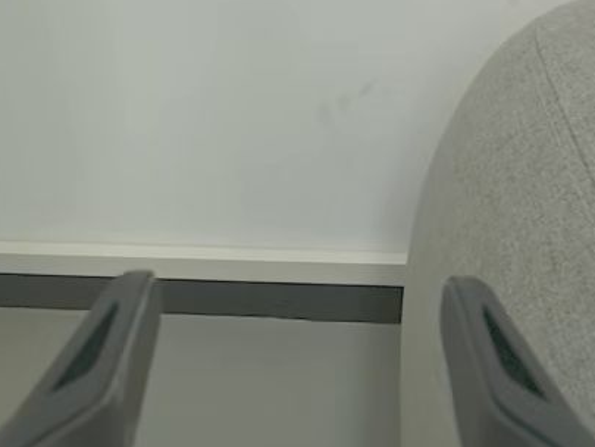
Does the surface at <523, 393> lie farther from the camera than the surface at <154, 133>?

no

Compute the depth of the surface at <206, 181> in camera coordinates. (Unit: centimeters) Reply in plain English.

About 55 centimeters from the camera.

For this image, determine the depth of the surface at <103, 247>. (Unit: centimeters) Reply in plain English.

It's about 60 centimeters away.

From the camera, how far is the surface at <514, 181> in centimeters? Reply in plain English.

Depth: 23 centimeters.

